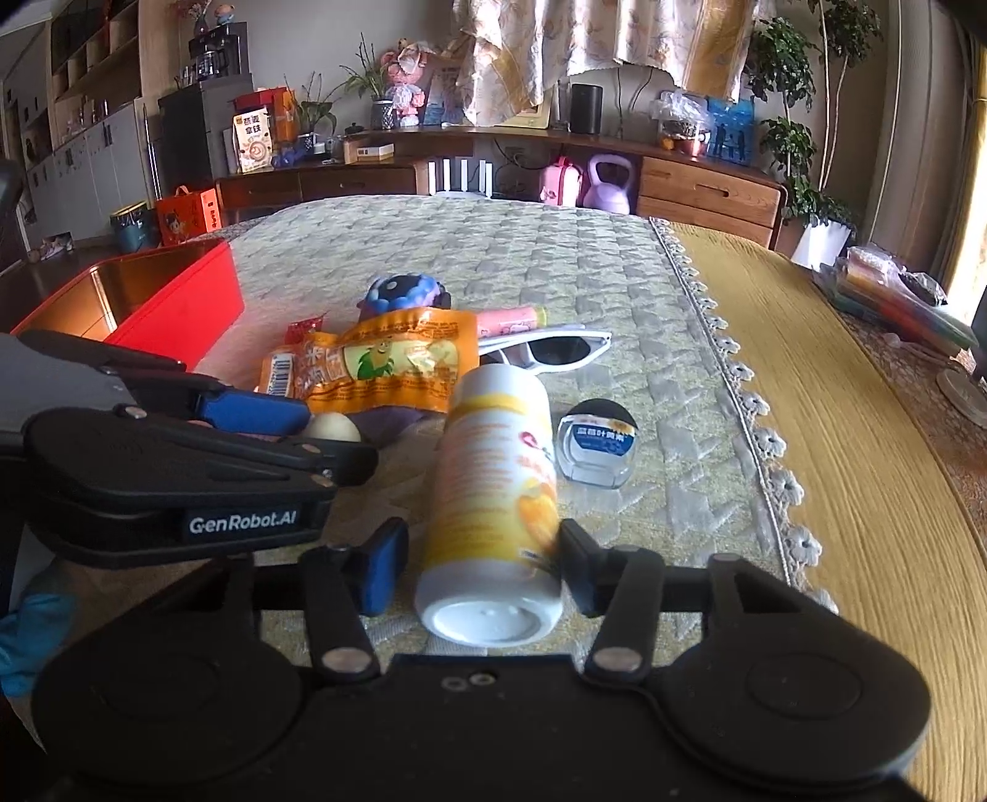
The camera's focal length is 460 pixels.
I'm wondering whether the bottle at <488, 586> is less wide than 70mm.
yes
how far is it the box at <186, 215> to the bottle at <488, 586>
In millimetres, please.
roughly 2578mm
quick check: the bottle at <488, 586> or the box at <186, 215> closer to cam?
The bottle is nearer the lens.
